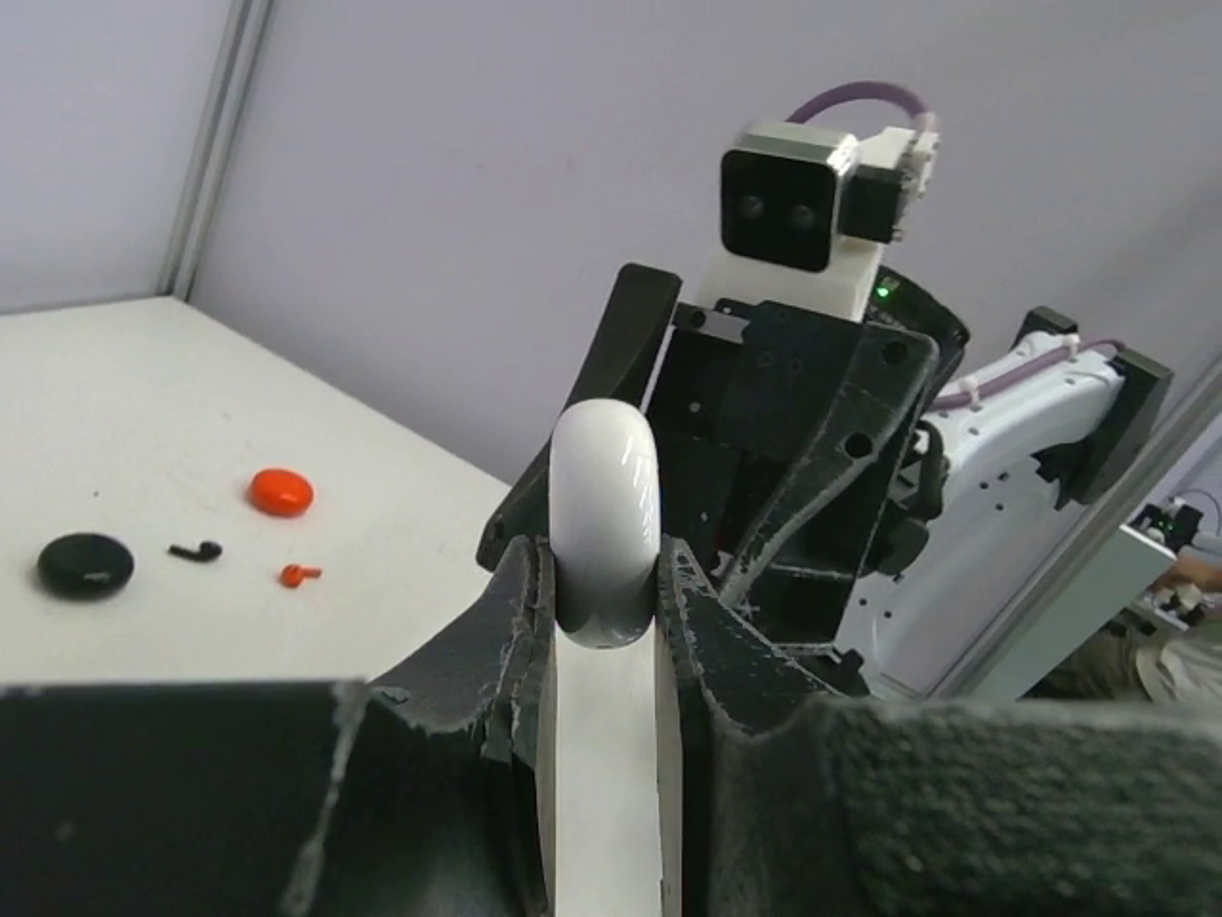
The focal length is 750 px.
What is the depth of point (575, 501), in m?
0.13
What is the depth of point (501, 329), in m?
0.84
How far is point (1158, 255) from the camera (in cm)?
69.5
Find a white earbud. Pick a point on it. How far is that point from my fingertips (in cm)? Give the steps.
Where the fingertips would meet: pixel (612, 556), depth ≈ 14.9 cm
White earbud: pixel (604, 507), depth ≈ 12.8 cm
Ahead = object depth - fingertip depth = 12.8 - 14.9 = -2.1 cm
Right of the fingertips ≈ -0.1 cm
Down from the fingertips ≈ -1.1 cm
Total distance = √(ahead² + right² + down²) = √((-2.1)² + (-0.1)² + (-1.1)²) = 2.4 cm
